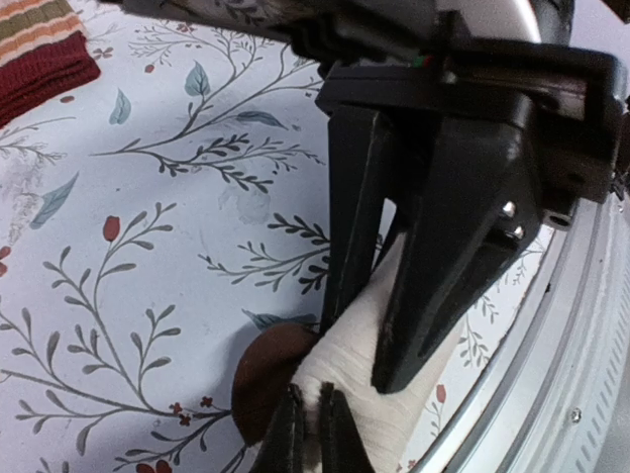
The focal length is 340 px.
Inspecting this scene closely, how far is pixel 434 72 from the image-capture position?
0.081 metres

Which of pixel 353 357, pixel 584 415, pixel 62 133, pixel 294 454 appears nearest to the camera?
pixel 294 454

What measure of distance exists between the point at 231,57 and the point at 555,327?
0.866 feet

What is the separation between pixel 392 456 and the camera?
88 millimetres

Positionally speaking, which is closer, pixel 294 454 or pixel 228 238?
pixel 294 454

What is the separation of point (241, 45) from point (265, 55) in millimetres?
17

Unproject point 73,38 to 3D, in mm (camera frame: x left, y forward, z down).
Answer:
(140, 142, -114)

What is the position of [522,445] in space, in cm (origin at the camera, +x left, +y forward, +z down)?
(-10.8, 13.5, 10.9)

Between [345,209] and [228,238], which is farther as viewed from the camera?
[228,238]

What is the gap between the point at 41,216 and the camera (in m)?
0.112

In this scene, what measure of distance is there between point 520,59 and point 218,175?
0.411ft

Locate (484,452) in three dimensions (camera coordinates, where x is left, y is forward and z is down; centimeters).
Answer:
(-8.0, 12.8, 10.3)

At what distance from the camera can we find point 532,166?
0.074 meters

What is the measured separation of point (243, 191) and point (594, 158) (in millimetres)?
132

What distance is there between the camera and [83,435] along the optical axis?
0.086 meters

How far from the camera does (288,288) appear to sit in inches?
5.36

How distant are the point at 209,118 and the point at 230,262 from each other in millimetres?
77

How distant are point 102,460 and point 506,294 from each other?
0.207m

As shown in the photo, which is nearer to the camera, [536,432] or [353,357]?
[353,357]

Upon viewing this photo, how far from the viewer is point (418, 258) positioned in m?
0.083

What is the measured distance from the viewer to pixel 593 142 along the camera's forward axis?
0.065m

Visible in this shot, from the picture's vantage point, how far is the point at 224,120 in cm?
16.3

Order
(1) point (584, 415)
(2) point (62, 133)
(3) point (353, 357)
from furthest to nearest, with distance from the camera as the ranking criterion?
(1) point (584, 415) → (2) point (62, 133) → (3) point (353, 357)
